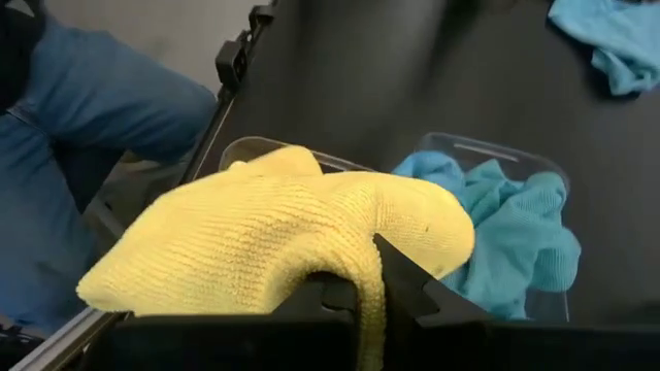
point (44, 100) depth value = 675mm
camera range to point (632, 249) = 435mm
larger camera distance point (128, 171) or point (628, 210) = point (128, 171)
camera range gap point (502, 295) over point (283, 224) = 176mm
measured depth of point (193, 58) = 1595mm
